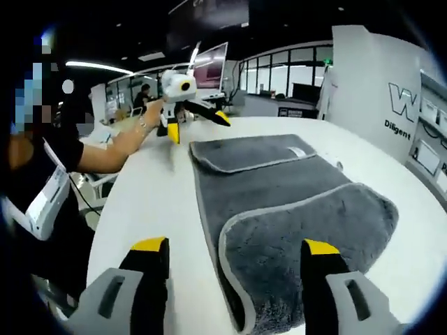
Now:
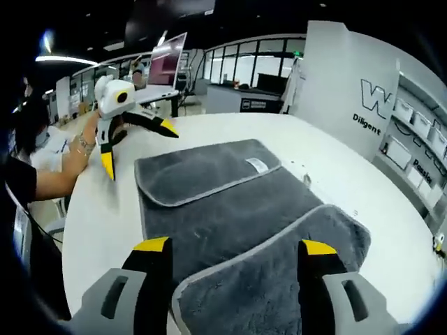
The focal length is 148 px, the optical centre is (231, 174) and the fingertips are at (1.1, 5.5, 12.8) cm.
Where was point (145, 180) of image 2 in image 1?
[201, 154]
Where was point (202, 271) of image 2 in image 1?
[251, 211]
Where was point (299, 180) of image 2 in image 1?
[333, 165]
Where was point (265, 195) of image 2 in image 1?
[303, 172]
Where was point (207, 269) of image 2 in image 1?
[256, 210]
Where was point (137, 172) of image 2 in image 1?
[193, 149]
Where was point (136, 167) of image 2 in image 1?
[191, 146]
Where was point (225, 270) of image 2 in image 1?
[270, 213]
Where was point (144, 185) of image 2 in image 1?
[200, 156]
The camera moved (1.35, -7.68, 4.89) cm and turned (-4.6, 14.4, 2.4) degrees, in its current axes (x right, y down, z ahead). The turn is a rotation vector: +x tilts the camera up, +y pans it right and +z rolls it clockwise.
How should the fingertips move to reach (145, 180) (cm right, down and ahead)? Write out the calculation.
In image 1: (201, 154)
Lens distortion: large, but it mostly cancels out here
Without the rotation = (201, 154) rotated by (4.6, -14.4, -2.4) degrees = (157, 142)
Disparity in y = 142 - 180 = -38 px
Pixels from centre = 142 - 174 = -32 px
Depth = (focal length * move down - pixels from centre * move ahead) / disparity = (148 * (-7.68) - (-32) * 4.89) / (-38) = (-1136.64 - (-156.48)) / (-38) = -980.16 / (-38) = 25.8 cm
Right of the camera ~ -17.0 cm
Down from the camera ~ 1.3 cm
Offset = (right, down, depth) - fingertips = (-17.0, 1.3, 25.8) - (1.1, 5.5, 12.8) = (-18.1, -4.2, 13.0) cm
Between the fingers? no
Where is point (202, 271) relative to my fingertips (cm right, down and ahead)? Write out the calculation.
In image 1: (251, 211)
Lens distortion: too large to triangulate
Estimated depth ~ 13.8 cm
Right of the camera ~ -3.3 cm
Down from the camera ~ 10.9 cm
Offset = (right, down, depth) - fingertips = (-3.3, 10.9, 13.8) - (1.1, 5.5, 12.8) = (-4.4, 5.4, 1.0) cm
Between the fingers? no
